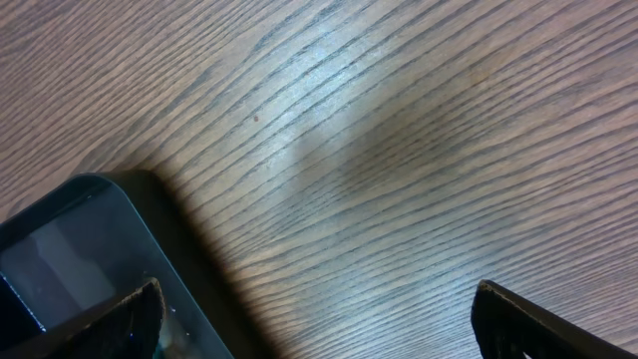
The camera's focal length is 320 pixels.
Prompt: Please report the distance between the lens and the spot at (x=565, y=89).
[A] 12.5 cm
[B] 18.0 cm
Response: [B]

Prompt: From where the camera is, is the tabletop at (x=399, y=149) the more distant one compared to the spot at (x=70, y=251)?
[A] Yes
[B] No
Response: [B]

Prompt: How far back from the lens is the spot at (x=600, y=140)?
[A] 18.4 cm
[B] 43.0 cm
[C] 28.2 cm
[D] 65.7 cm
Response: [A]

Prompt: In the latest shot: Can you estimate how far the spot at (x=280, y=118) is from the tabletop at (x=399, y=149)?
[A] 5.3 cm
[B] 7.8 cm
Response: [B]

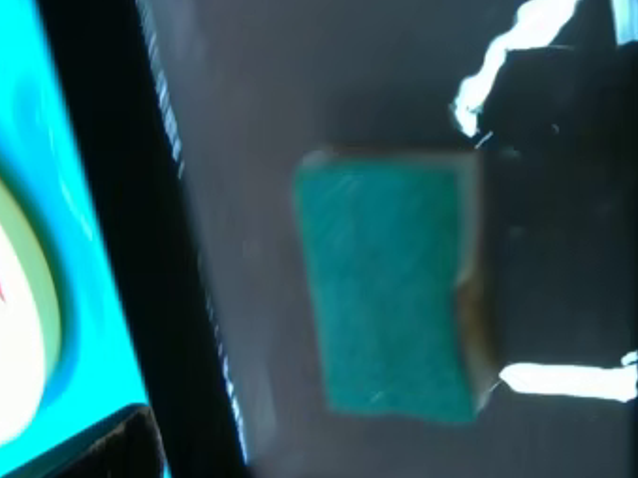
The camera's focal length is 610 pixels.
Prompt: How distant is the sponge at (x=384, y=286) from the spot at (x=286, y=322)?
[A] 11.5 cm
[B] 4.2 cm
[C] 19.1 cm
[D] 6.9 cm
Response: [D]

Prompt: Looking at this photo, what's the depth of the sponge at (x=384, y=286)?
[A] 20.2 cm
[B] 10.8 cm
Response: [A]

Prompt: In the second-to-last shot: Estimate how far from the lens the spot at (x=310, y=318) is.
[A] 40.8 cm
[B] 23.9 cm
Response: [B]

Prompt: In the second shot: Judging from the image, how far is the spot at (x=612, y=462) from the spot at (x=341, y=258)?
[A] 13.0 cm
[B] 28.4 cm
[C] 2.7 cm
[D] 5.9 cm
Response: [A]

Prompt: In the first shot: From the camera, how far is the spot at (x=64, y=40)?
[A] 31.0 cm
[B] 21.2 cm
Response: [B]

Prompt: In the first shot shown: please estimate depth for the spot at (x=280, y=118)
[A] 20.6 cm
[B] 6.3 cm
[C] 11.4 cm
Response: [A]

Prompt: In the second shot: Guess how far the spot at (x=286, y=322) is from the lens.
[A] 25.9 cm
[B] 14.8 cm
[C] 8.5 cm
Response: [A]

